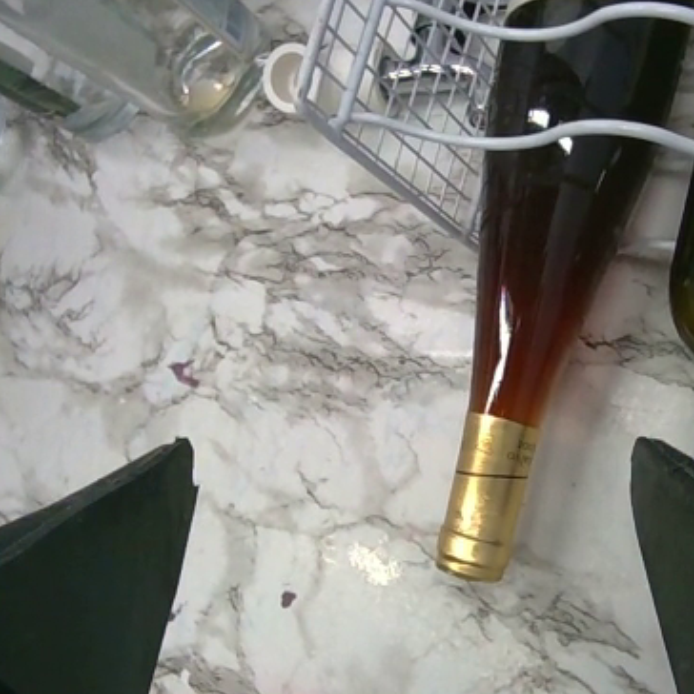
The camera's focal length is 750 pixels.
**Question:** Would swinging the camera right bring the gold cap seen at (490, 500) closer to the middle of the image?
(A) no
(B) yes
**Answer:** (B) yes

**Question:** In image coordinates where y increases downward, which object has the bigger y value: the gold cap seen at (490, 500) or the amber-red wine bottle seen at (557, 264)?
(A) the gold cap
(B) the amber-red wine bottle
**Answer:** (A) the gold cap

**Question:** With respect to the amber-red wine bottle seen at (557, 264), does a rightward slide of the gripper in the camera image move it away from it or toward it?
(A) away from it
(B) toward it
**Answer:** (B) toward it

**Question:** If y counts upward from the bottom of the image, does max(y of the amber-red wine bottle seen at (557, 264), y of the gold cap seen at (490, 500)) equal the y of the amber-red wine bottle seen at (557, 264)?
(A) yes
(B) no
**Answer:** (A) yes

